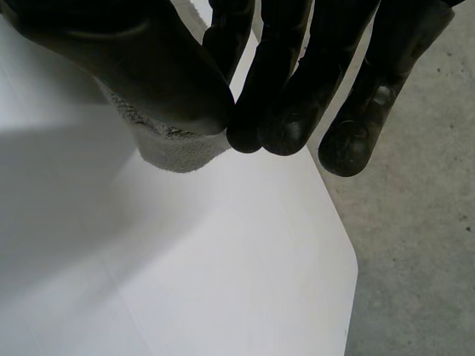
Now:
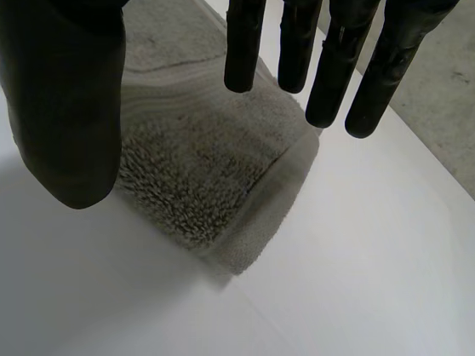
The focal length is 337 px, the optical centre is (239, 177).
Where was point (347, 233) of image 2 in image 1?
[215, 233]
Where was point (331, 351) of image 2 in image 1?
[160, 313]
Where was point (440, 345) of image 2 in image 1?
[262, 339]
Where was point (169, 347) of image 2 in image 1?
[17, 267]
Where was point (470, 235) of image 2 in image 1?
[333, 269]
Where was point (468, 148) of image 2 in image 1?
[357, 199]
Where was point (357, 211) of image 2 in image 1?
[232, 219]
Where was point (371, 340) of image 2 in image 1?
[200, 317]
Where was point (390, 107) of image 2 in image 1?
[306, 147]
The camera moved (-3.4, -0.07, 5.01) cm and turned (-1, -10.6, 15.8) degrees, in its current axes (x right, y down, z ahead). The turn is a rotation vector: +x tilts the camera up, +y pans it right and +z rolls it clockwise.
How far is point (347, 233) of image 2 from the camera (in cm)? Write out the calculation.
Same point in image 1: (215, 233)
Lens distortion: small
With the camera's turn undone = (215, 233) rotated by (1, 10.6, -15.8) degrees = (292, 223)
Parallax in x = 292 - 347 = -55 px
Pixels from centre = 292 - 239 = 53 px
Depth = (focal length · move right - pixels from centre · move ahead) / parallax = (337 · (-3.4) - 53 · 5.01) / (-55) = (-1145.8 - 265.53) / (-55) = -1411.33 / (-55) = 25.7 cm
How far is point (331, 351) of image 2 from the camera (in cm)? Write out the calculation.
Same point in image 1: (160, 313)
Lens distortion: small
With the camera's turn undone = (160, 313) rotated by (1, 10.6, -15.8) degrees = (261, 312)
Parallax in x = 261 - 331 = -70 px
Pixels from centre = 261 - 239 = 22 px
Depth = (focal length · move right - pixels from centre · move ahead) / parallax = (337 · (-3.4) - 22 · 5.01) / (-70) = (-1145.8 - 110.22) / (-70) = -1256.02 / (-70) = 17.9 cm
